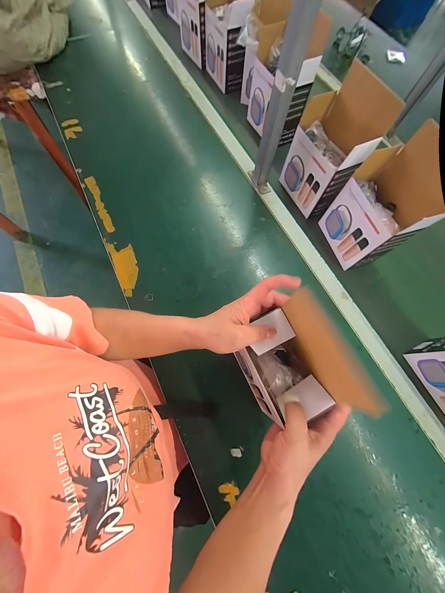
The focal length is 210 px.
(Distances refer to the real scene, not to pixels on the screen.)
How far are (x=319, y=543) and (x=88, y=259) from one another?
1574mm

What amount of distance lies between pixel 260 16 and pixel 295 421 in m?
0.90

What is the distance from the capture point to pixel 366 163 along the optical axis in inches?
15.81

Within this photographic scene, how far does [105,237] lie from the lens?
51.8cm

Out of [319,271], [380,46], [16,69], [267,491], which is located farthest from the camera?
[380,46]

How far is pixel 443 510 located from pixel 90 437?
580 millimetres

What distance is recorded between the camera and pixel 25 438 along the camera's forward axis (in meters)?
0.17

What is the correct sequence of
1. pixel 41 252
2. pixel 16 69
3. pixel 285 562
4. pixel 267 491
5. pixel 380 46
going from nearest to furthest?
pixel 267 491 → pixel 285 562 → pixel 16 69 → pixel 380 46 → pixel 41 252

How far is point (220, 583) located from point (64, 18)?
1.45 metres

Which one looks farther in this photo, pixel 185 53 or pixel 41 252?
pixel 41 252

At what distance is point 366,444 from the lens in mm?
388

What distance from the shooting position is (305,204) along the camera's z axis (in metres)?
0.54

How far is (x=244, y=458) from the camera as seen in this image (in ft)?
1.23

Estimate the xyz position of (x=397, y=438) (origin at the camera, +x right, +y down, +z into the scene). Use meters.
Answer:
(0.320, 0.260, 0.394)

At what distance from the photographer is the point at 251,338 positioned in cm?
28.0

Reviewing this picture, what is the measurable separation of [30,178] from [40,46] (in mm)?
1027

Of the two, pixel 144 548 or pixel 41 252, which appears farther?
pixel 41 252

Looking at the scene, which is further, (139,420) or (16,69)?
(16,69)

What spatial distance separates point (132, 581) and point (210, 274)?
1.387 ft

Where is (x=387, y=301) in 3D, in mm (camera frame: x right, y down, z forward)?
(499, 15, 648)

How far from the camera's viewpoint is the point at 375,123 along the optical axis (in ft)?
1.21

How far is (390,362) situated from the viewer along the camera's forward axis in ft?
1.42

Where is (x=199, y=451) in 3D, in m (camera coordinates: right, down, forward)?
(-0.041, 0.275, 0.379)
